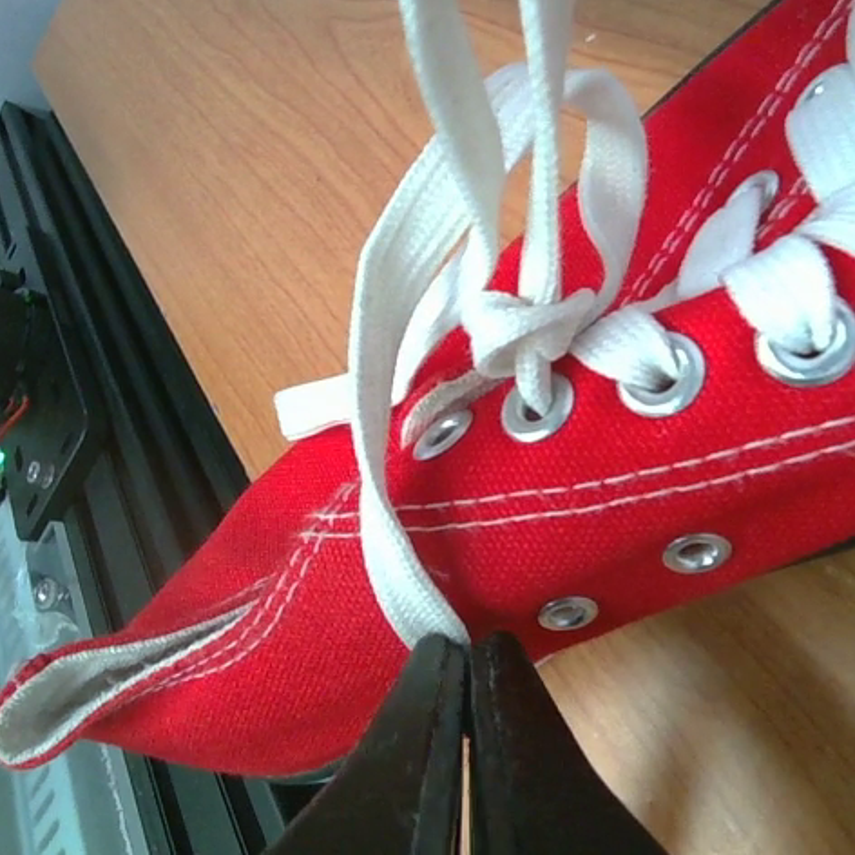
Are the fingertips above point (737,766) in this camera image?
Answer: Yes.
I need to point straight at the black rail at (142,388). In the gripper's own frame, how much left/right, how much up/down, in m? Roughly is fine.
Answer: Left 0.13 m, down 0.04 m.
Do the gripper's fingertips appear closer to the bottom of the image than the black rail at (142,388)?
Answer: Yes.
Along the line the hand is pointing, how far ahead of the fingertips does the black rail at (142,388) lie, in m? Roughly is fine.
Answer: 0.19 m.
